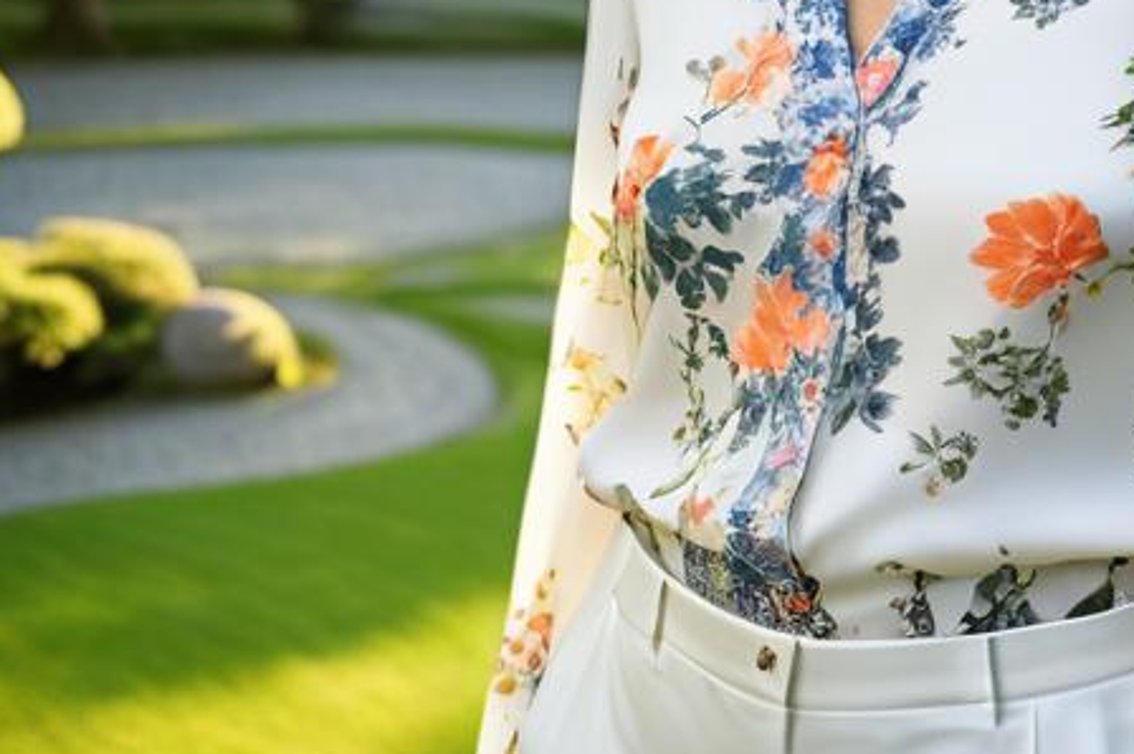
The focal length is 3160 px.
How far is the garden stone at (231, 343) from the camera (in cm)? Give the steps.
Endpoints: (156, 350), (302, 350)
Physical span ~ 30.8 cm
Span in pixels = 302 - 156 = 146 px
Distance = focal length * physical span / span in pixels = 3160 * 30.8 / 146 = 666.6 cm
